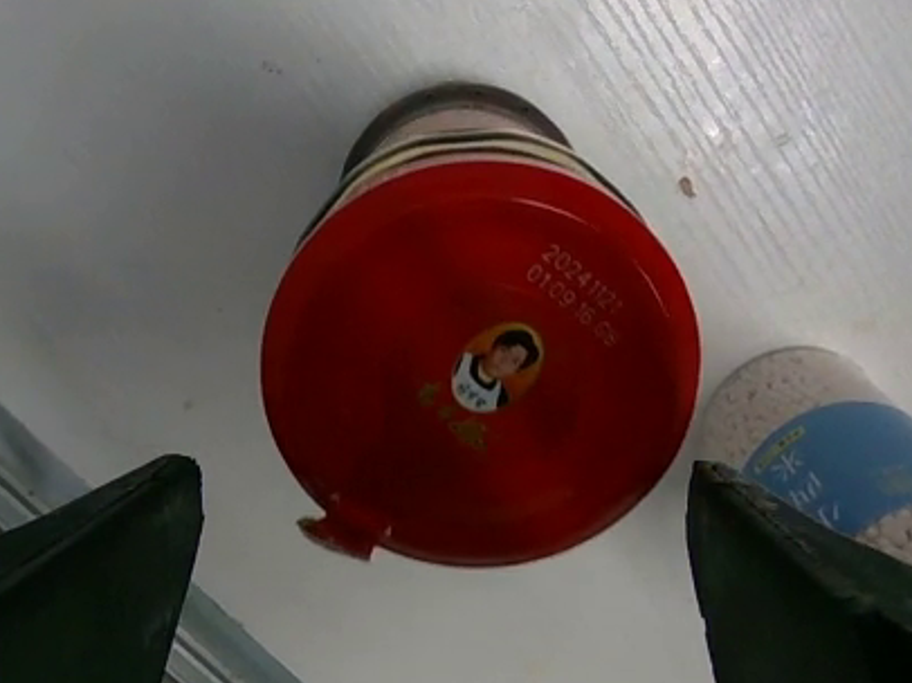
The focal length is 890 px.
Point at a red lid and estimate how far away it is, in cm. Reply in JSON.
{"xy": [479, 342], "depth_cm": 12.7}
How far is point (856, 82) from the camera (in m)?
0.245
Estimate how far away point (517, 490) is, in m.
0.137
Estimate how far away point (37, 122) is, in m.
0.241
